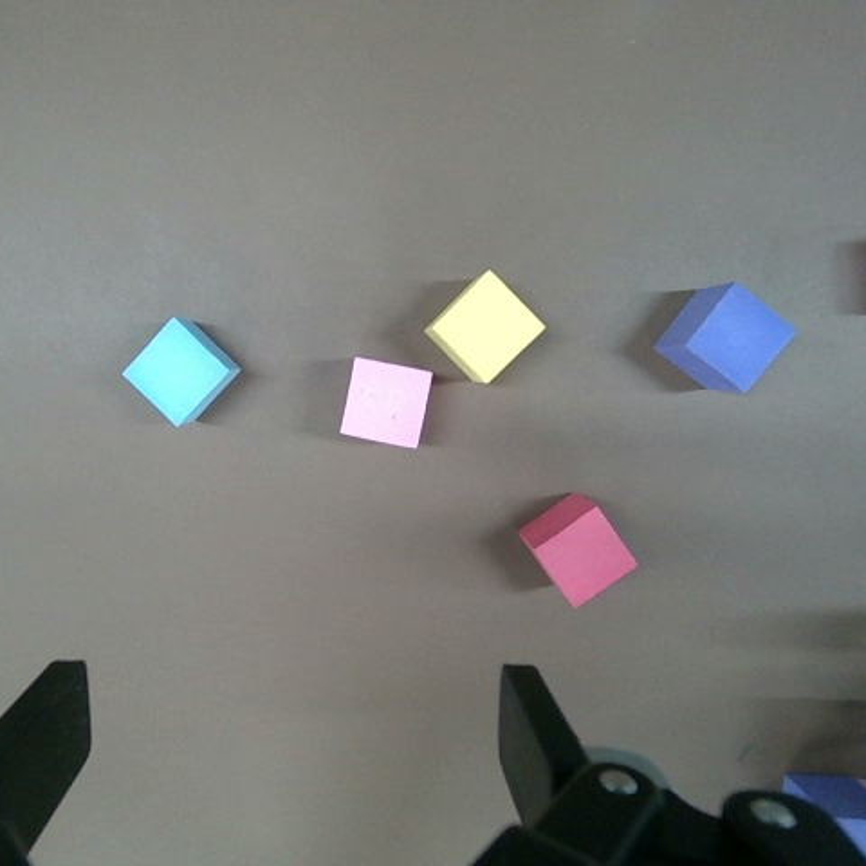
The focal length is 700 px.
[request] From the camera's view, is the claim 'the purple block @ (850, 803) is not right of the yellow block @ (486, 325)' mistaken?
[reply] yes
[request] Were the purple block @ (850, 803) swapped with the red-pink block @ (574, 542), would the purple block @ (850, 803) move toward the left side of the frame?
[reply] yes
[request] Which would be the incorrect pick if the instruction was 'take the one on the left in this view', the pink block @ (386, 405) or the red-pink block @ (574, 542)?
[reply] the red-pink block
